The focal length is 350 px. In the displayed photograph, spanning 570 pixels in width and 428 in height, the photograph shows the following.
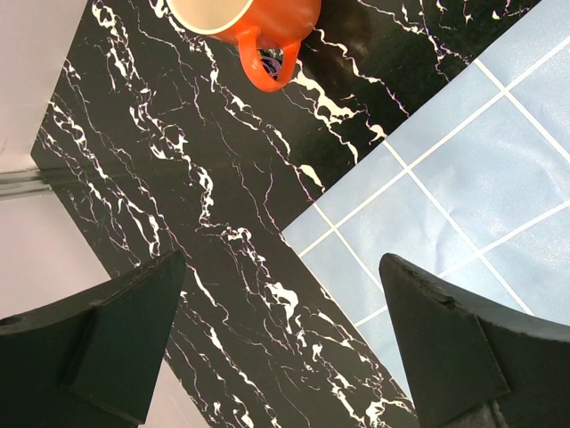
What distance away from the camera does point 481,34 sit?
0.758 feet

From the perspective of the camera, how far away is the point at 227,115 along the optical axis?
34.4cm

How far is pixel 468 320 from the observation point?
0.082 m

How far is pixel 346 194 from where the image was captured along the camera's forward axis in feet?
0.985

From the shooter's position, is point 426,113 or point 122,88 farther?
point 122,88

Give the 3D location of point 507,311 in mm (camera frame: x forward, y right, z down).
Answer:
(86, 56, 24)

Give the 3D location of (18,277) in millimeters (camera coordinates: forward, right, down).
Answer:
(476, -372, 84)

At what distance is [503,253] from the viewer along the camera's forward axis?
0.251 m

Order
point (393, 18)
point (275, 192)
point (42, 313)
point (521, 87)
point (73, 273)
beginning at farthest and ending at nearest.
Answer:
point (73, 273)
point (275, 192)
point (393, 18)
point (521, 87)
point (42, 313)

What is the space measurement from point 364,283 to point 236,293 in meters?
0.151

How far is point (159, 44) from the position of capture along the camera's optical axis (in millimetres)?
366

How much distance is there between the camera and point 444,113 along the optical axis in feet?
0.820

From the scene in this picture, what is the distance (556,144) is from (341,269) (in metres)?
0.183

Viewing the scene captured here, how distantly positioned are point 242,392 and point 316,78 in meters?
0.362

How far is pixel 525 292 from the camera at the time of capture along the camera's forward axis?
0.249 metres

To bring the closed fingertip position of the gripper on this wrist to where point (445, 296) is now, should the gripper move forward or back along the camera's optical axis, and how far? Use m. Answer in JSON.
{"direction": "back", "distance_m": 0.052}

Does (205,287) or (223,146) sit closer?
(223,146)

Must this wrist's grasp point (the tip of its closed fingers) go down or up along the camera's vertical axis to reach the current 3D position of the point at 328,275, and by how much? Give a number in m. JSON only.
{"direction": "down", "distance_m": 0.035}

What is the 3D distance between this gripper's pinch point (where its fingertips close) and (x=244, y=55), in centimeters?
14.4

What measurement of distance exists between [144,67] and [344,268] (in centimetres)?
30.8

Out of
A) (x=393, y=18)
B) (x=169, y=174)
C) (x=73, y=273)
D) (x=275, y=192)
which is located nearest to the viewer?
(x=393, y=18)

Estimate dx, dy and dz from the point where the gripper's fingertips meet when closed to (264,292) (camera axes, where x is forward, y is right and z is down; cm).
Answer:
(22.0, -2.2, 6.1)

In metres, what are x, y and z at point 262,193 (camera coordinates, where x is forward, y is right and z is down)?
(0.344, -0.024, -0.024)

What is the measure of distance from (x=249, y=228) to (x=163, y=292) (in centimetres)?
23.6

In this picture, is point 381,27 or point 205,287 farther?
point 205,287

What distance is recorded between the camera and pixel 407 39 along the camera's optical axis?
25.3cm

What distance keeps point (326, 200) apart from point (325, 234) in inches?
1.27
